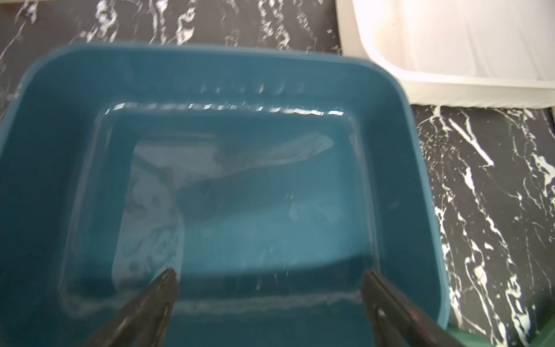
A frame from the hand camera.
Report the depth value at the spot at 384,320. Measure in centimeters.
The spot at 384,320 lies at roughly 8.3 centimeters from the camera.
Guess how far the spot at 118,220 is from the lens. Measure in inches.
The z-distance from the camera to the spot at 118,220 is 7.9 inches.
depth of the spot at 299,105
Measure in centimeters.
Measured from the camera, the spot at 299,105 is 23.7 centimeters away.
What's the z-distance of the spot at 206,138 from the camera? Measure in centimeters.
Seen from the camera, the spot at 206,138 lies at a depth of 22.4 centimeters.
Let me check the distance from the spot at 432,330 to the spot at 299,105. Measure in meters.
The real-world distance between the spot at 432,330 and the spot at 299,105 is approximately 0.213 meters.
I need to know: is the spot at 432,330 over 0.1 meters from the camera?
no
